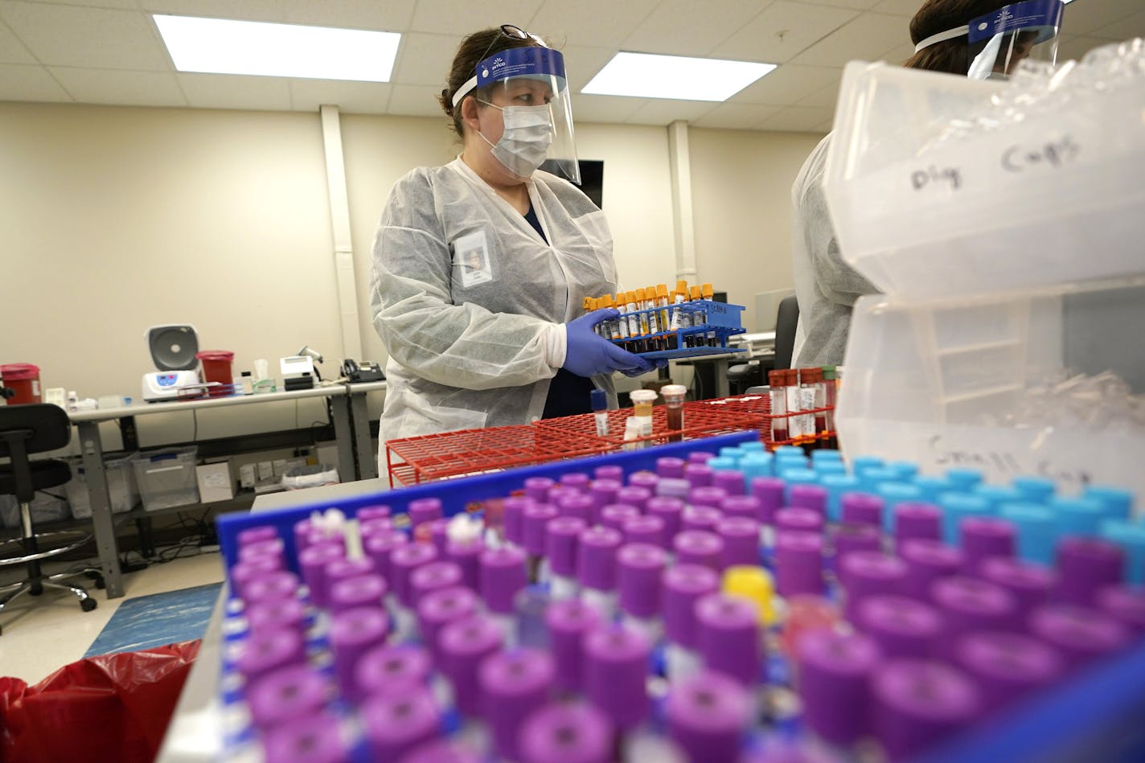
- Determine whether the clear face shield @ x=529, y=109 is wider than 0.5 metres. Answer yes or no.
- No.
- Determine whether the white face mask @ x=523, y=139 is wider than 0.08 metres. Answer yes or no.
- Yes.
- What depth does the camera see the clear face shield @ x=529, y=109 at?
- 1.31 metres.
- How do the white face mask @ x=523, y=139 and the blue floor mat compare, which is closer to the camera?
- The white face mask.
